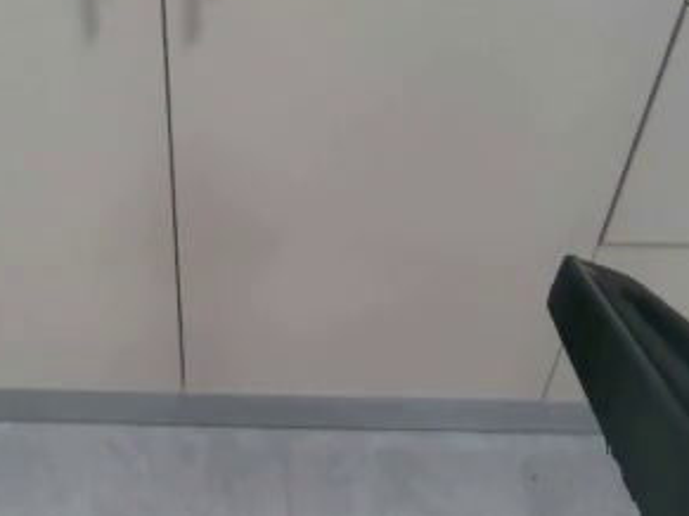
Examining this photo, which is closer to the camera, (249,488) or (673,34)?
(673,34)

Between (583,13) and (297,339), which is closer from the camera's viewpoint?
(583,13)

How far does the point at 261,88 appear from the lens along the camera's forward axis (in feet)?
2.276

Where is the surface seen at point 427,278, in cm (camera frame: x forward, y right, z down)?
(84.6, 8.5, 2.2)

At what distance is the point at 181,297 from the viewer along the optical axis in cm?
82.8

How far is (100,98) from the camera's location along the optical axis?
67.9 cm

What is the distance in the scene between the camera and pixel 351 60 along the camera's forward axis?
69.0 cm

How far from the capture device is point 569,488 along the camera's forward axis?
1001 mm

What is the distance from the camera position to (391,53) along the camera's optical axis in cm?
69.0

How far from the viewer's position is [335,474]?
3.207 ft

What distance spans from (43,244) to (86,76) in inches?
7.70

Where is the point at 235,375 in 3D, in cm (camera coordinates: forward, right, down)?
(90.8, -13.1, 14.1)

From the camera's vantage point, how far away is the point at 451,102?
724mm

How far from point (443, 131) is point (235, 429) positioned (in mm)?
500

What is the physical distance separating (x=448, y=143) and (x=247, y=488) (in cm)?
49.3

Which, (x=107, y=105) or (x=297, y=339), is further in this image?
(x=297, y=339)

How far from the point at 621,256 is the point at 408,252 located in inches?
8.65

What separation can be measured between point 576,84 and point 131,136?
401 millimetres

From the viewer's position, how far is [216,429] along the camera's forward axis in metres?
1.011

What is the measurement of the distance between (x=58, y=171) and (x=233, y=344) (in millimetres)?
287

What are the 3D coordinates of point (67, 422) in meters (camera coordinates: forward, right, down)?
(0.986, -0.375, 0.223)
